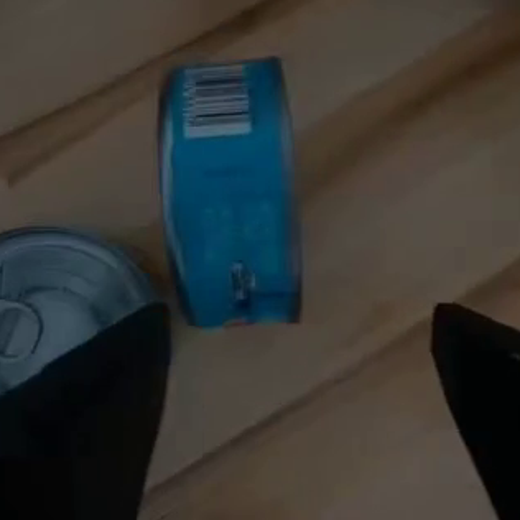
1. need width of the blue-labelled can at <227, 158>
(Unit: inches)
Around 1.2 inches across.
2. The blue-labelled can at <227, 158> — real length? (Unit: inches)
Around 2.5 inches long.
